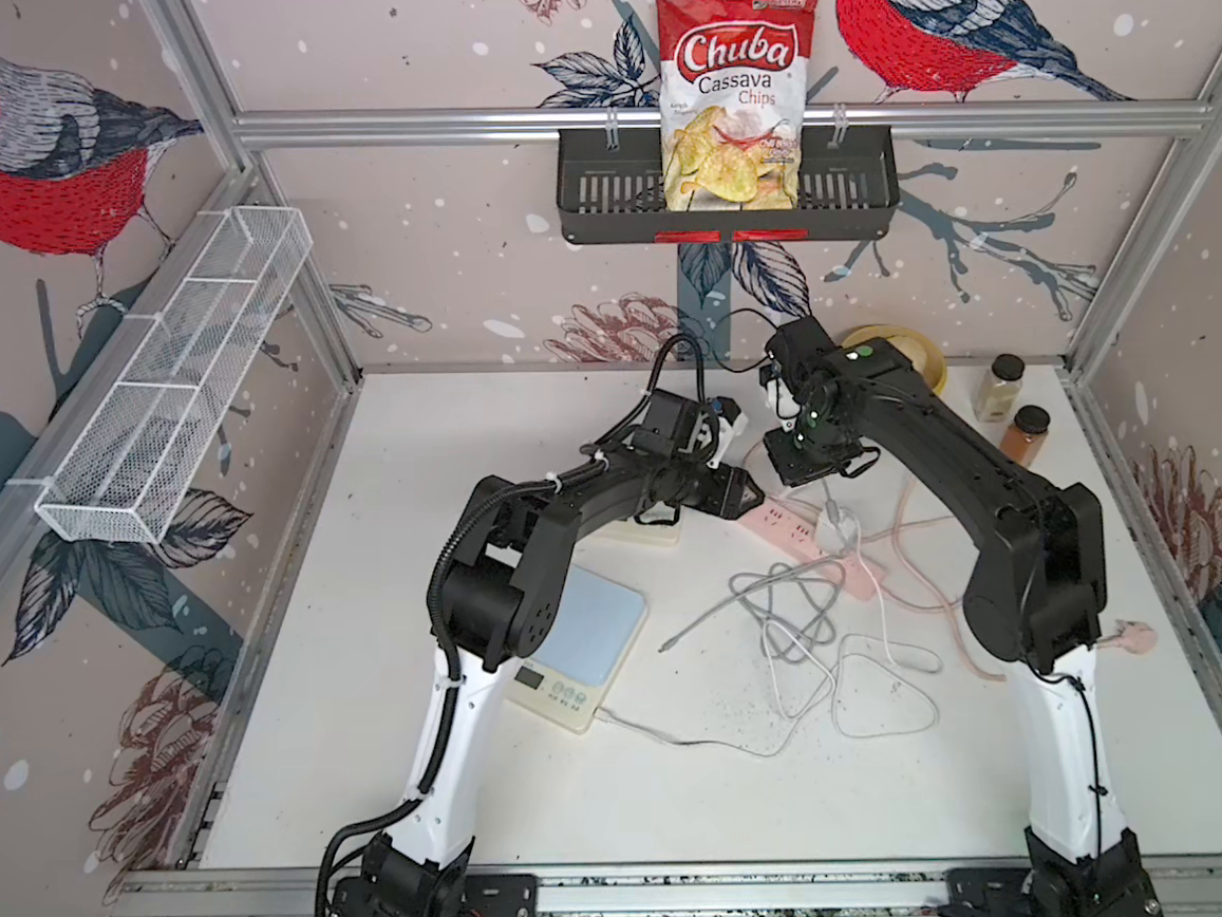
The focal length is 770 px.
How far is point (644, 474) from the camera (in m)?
0.79
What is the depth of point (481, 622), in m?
0.61
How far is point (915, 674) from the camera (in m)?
0.89
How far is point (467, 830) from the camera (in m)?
0.67
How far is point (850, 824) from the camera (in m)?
0.81
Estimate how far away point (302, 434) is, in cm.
117.6
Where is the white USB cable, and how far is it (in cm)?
(784, 750), 85.3 cm
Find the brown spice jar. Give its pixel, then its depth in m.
(1023, 440), 1.035 m
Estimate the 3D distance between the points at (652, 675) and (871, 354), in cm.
45.8
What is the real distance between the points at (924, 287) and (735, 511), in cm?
51.2
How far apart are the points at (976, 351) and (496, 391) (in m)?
0.78
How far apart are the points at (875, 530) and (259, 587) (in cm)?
83.4
